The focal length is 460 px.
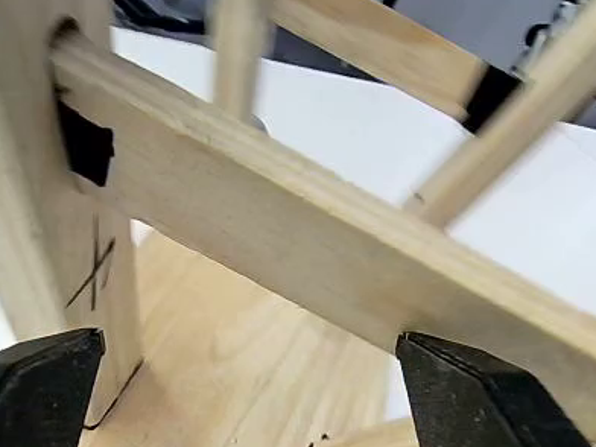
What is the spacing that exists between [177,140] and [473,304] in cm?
6.2

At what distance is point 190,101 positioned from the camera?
0.272ft

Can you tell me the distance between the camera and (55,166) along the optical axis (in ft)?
0.291

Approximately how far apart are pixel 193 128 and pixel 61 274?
1.93 inches

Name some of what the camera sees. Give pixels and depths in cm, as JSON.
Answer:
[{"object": "seat board", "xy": [216, 441], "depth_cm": 17.2}, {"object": "crossbar", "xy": [294, 234], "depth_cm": 8.9}]

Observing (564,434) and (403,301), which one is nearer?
(564,434)

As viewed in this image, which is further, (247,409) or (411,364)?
(247,409)

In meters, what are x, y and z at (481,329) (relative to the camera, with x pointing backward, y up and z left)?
(-0.092, -0.021, -0.036)

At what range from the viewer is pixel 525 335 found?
89mm

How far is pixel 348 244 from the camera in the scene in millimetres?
87

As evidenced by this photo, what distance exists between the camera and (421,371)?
8.8 centimetres

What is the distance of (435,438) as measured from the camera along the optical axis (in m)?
0.077

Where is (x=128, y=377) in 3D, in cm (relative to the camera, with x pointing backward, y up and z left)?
(-17.5, -6.2, 6.9)

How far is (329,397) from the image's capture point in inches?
8.21

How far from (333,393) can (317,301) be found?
127 mm

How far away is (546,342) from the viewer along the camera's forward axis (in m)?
0.089
